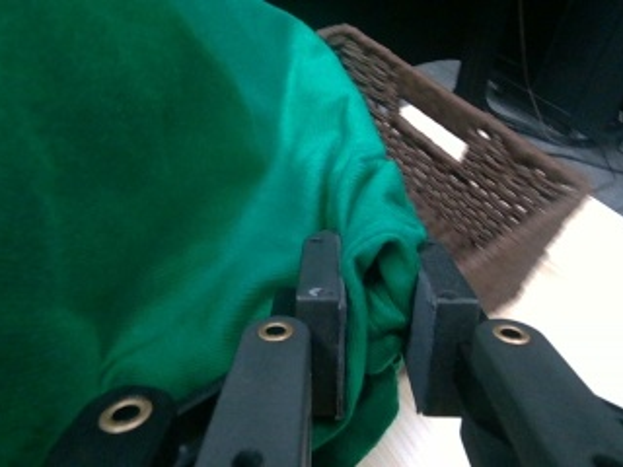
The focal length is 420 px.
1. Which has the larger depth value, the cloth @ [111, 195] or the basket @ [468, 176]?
It's the basket.
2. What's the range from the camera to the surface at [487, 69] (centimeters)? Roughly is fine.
The depth is 145 cm.
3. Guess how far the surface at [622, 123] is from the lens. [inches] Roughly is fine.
56 in.
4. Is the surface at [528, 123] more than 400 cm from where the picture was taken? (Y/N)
N
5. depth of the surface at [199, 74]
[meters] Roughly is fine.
Looks like 0.13 m.
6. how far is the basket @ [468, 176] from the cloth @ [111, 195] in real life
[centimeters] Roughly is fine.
About 28 cm, straight-line.
